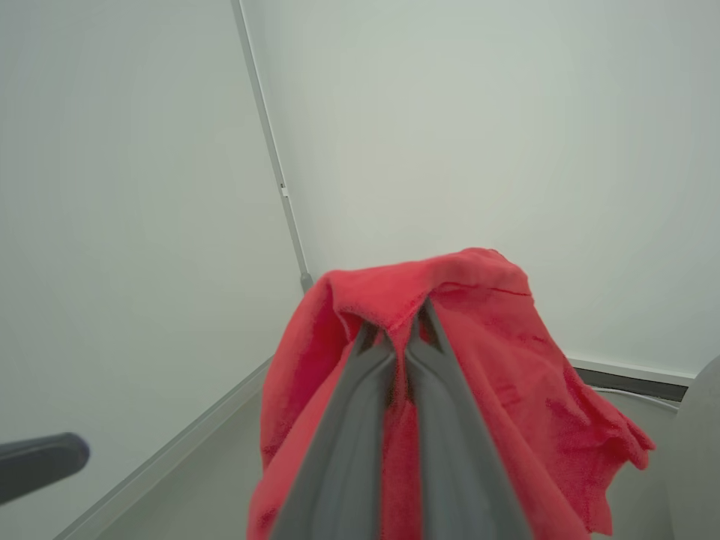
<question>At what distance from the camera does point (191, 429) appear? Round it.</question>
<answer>82 cm</answer>
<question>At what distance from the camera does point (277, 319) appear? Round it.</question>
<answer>100 cm</answer>
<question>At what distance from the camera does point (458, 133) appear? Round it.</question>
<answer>71 cm</answer>
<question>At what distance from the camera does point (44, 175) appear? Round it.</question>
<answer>58 cm</answer>
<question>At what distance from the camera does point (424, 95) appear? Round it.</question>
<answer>71 cm</answer>
